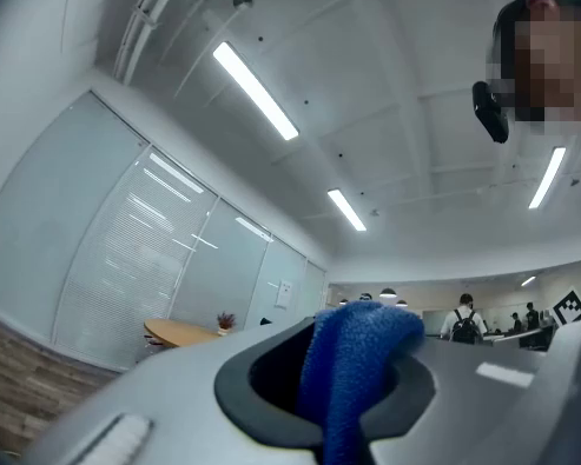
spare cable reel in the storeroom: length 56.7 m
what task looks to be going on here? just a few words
handling a blue cloth
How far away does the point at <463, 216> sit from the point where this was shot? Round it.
2.8 m
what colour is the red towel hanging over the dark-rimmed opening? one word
Blue
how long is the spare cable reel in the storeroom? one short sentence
The spare cable reel is 56.7 m long.
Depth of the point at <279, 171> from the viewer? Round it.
3.4 m
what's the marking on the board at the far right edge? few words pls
black and white blocky squares
